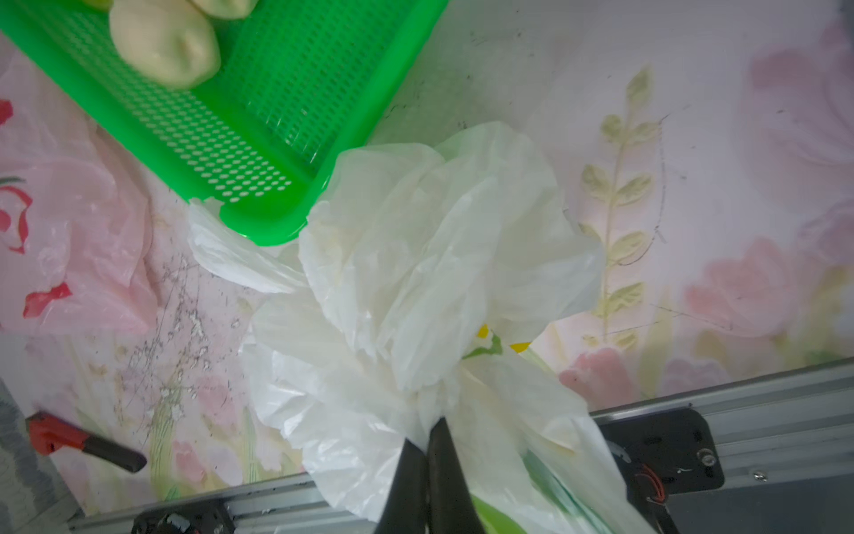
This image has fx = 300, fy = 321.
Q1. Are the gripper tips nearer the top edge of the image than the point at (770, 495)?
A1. Yes.

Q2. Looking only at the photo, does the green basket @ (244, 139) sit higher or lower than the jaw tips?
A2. The green basket @ (244, 139) is higher in the photo.

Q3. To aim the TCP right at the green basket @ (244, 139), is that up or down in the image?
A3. In the camera picture, the vertical way to aim at the green basket is up.

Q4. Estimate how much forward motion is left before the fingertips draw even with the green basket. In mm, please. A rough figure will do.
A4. For the fingertips to be even with the green basket, the arm must advance 242 millimetres.

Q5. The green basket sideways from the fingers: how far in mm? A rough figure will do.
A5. The arm's lateral step to align the jaws with the green basket is 174 millimetres left.

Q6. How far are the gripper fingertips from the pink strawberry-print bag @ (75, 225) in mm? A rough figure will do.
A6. Distance from the claw tips to the pink strawberry-print bag is estimated at 400 millimetres.

